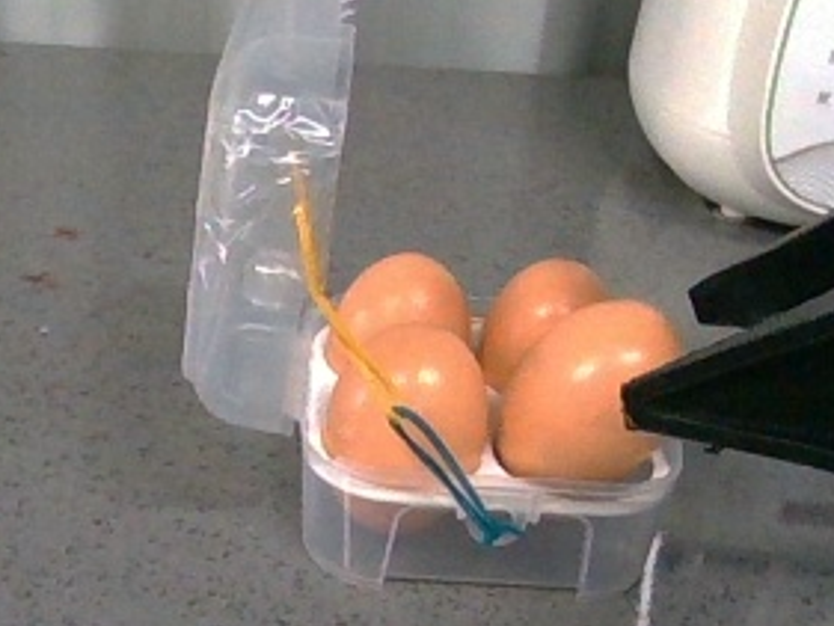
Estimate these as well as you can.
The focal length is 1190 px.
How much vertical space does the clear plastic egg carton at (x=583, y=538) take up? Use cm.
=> 3.4
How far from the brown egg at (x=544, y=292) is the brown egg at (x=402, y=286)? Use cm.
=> 4.0
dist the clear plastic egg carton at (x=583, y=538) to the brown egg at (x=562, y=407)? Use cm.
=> 3.4
